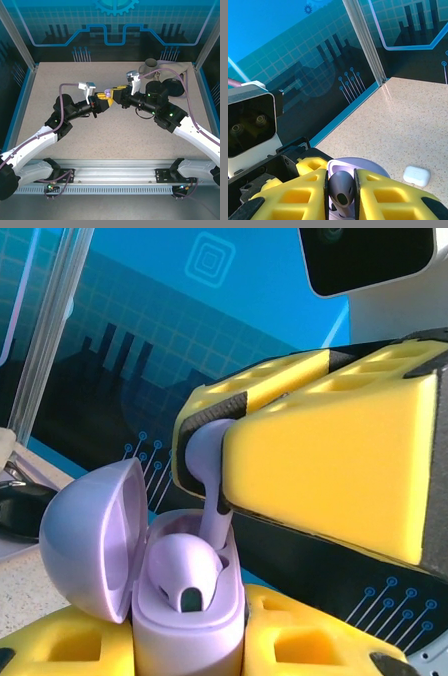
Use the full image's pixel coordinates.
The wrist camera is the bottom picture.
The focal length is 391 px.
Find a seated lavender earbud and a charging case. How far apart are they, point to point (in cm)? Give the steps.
Seated lavender earbud: at (183, 572), depth ≈ 6.5 cm
Charging case: at (190, 627), depth ≈ 6.2 cm
Gap across the image ≈ 0.8 cm
Depth gap = 6.5 − 6.2 = 0.3 cm
Straight-line distance = √(gap across the image² + depth gap²) = √(0.8² + 0.3²) = 0.9 cm
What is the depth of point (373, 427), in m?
0.068
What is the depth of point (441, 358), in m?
0.076
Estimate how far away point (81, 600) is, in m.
0.064
